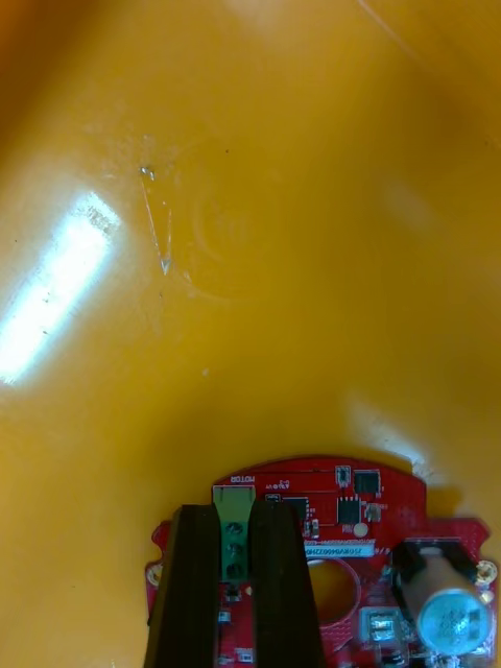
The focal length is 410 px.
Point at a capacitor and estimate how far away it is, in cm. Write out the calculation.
Location: (446, 611)
Edges: (414, 621), (472, 585)
Size in pixels = sqrt((472 - 414)^2 + (621 - 585)^2) = 68 px
True size: about 1.6 cm
Distance from the camera = focal length * true size / size in pixels = 410 * 1.6 / 68 = 9.6 cm
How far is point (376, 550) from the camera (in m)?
0.107
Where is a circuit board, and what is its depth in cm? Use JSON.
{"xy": [359, 516], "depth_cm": 10.6}
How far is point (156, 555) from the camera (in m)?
0.112
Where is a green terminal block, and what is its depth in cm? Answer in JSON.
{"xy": [234, 508], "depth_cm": 10.5}
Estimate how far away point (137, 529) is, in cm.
10.9
